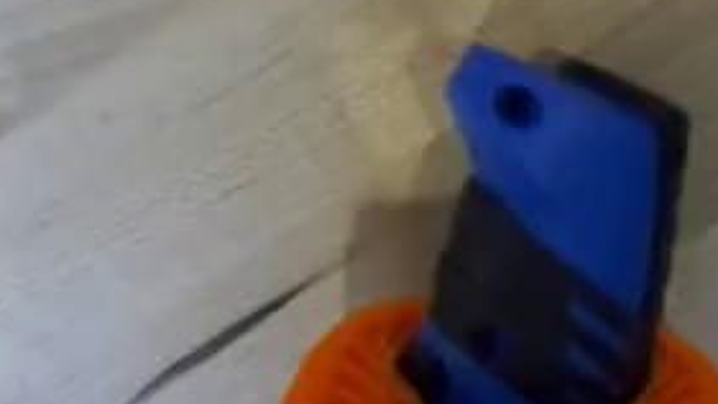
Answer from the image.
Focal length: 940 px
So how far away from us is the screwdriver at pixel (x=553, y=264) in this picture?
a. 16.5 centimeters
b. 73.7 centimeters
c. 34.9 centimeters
a
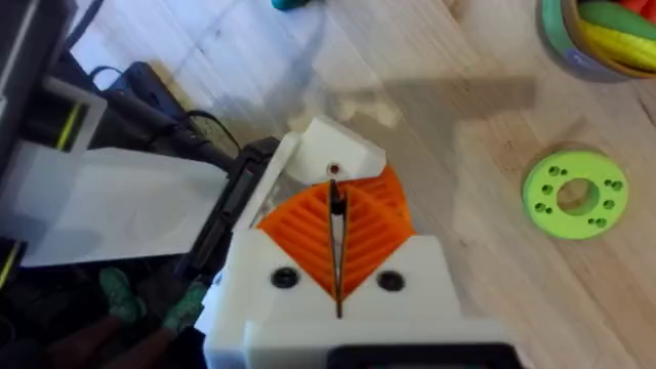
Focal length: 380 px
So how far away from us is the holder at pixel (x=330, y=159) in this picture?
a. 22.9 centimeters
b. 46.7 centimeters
a
